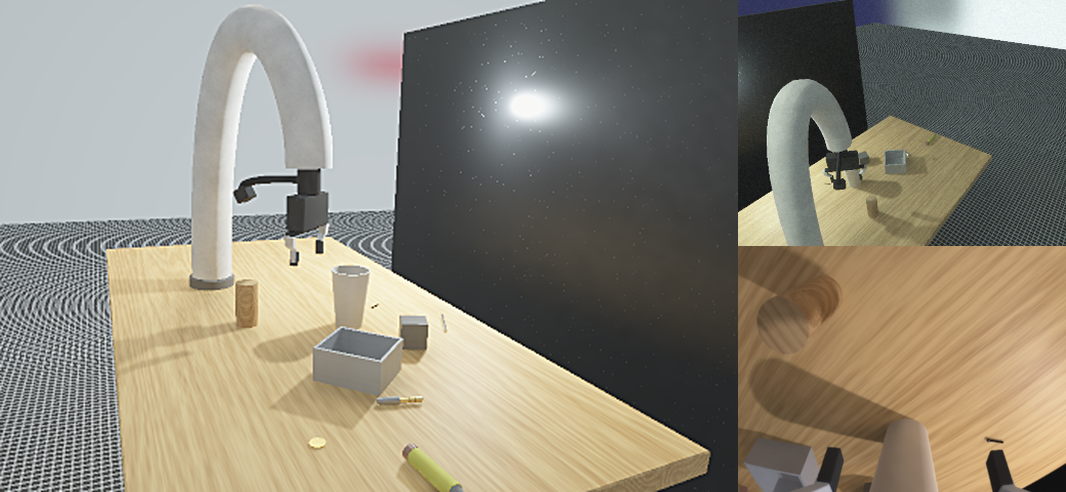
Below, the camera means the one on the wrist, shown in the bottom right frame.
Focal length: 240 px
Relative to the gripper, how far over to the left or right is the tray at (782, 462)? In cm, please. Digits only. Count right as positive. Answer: -16.2
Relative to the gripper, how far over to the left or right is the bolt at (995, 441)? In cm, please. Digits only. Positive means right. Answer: 9.9
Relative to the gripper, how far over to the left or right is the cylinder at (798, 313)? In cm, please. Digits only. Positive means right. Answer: -6.7
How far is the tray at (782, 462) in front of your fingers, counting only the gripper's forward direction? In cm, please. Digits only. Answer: 7.1
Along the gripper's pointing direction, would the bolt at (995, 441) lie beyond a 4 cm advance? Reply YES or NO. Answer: YES.
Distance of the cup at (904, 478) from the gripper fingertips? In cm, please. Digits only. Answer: 5.8
